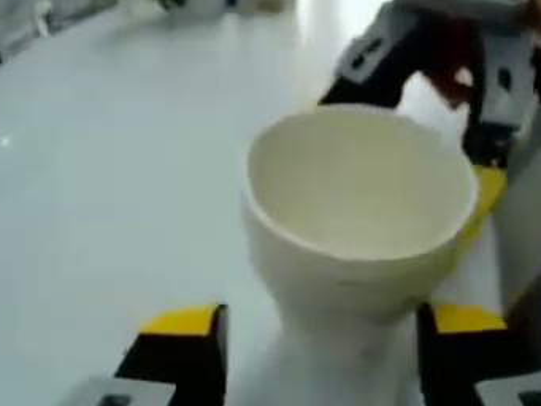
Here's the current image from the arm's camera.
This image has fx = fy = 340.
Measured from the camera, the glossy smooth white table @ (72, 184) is 29 cm away.
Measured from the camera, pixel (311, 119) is 11 cm away.
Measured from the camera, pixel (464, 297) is 18 cm away.
